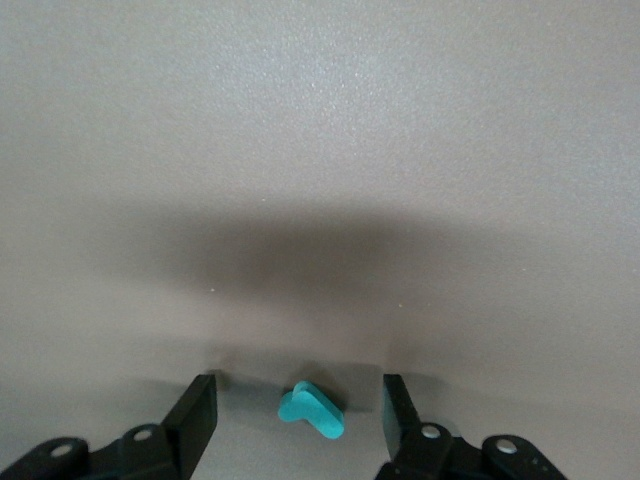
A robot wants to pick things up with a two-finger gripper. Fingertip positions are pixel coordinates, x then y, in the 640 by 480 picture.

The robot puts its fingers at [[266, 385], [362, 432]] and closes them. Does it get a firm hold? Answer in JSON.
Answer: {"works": true}

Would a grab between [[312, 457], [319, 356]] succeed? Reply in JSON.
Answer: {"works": false, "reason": "slips"}

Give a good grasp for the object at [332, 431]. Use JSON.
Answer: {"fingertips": [[296, 442], [336, 367]]}

